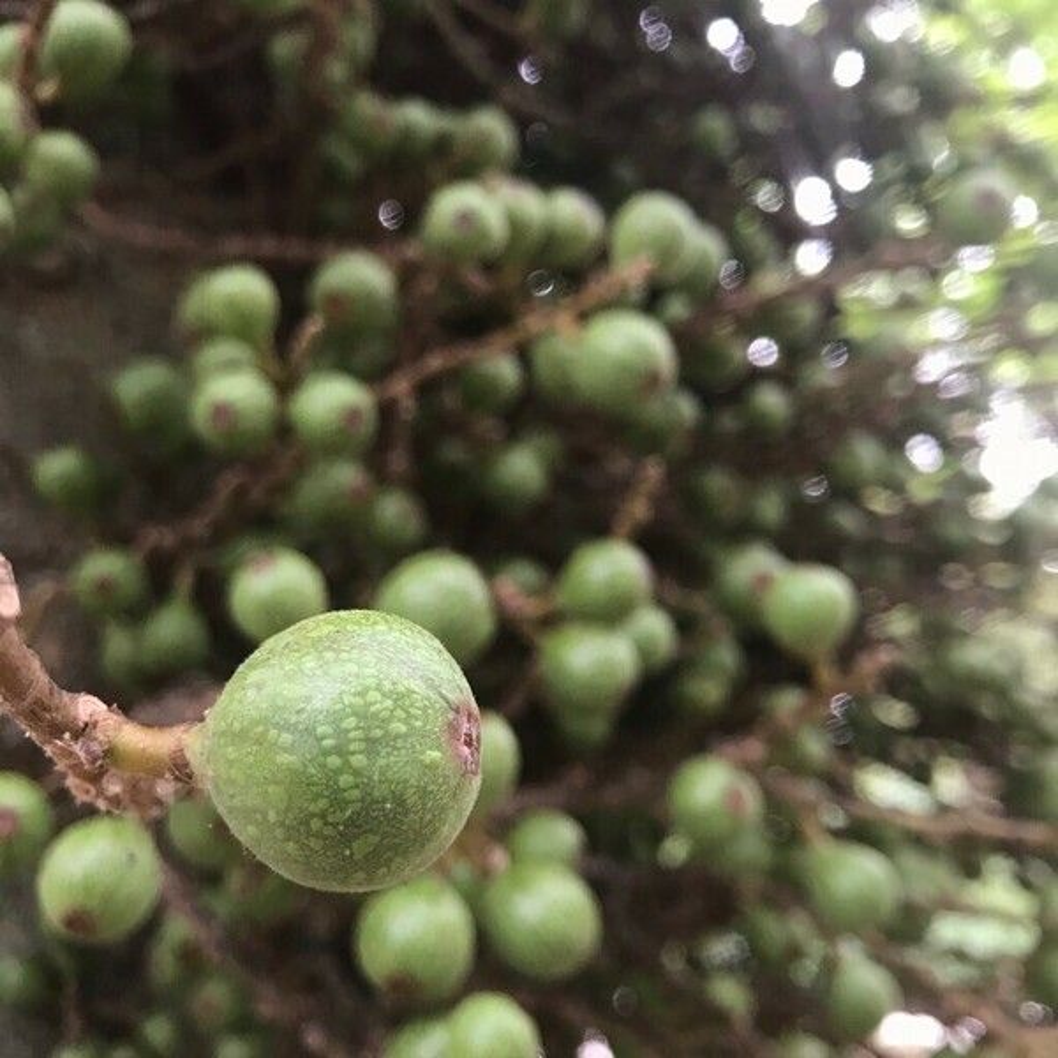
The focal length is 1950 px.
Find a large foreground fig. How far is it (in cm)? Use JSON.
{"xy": [342, 752], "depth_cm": 22.4}
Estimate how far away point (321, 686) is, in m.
0.23
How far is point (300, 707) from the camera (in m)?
0.22
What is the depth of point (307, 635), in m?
0.23
